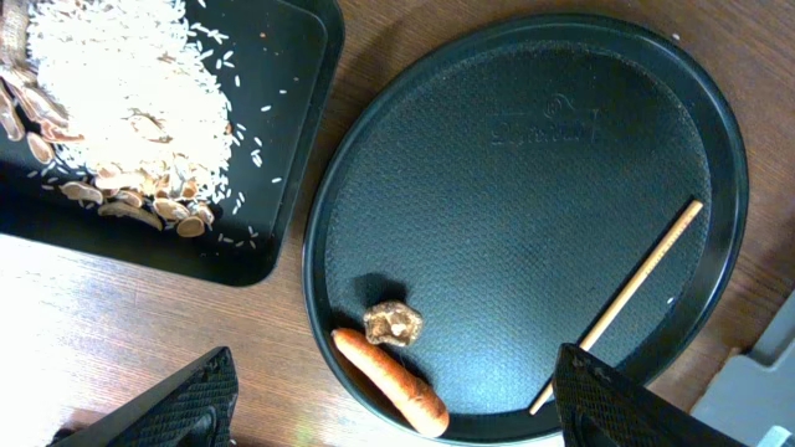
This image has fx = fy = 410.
Query: down or up in the image to keep the gripper away from the carrot?
Result: up
Query: is the carrot down or up from the round tray near 531,154 in the photo? one word answer
Result: down
Query: In the picture, does the round tray near 531,154 sit to the left or to the right of the jaws of the gripper?
Result: right
Query: If the carrot stays put, which way does the round tray near 531,154 go to reach it, right or left?
Result: left
